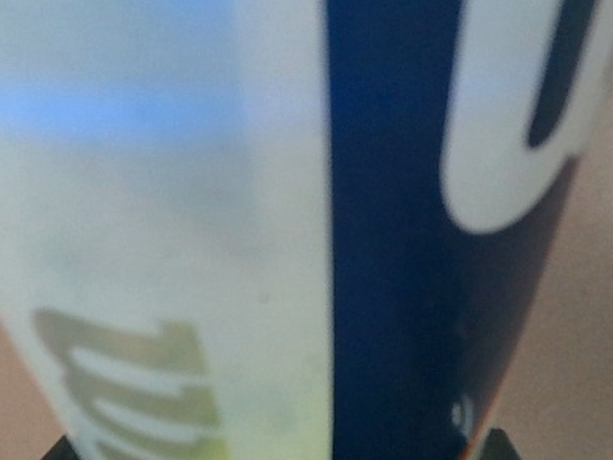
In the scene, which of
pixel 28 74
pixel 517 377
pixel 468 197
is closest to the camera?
pixel 28 74

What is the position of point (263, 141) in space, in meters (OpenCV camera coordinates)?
(-0.005, -0.010, 0.067)

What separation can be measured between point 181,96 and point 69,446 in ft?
0.337

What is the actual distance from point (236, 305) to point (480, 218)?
1.89 inches

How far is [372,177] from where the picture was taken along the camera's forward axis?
0.236 ft

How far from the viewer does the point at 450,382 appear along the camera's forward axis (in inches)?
4.23

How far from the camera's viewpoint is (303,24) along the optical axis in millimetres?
63

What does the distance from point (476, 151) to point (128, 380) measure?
56 millimetres

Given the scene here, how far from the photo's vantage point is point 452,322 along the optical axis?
101 mm

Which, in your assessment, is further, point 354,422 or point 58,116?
point 354,422

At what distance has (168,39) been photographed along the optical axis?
6.3 cm

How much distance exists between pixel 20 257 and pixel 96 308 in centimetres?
1.1

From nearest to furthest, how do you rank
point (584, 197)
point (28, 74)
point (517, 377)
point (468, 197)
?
point (28, 74), point (468, 197), point (517, 377), point (584, 197)

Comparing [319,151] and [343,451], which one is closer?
[319,151]

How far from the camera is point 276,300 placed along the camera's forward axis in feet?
0.250

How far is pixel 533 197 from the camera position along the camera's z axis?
20.9 cm

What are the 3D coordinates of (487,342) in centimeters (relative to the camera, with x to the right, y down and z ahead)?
(5.4, 3.4, 18.5)

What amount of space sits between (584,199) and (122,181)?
0.911ft

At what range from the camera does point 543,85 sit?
0.227 meters

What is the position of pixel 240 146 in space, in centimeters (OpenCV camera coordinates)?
(-0.7, -0.9, 6.7)

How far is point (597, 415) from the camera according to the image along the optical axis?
0.214 meters
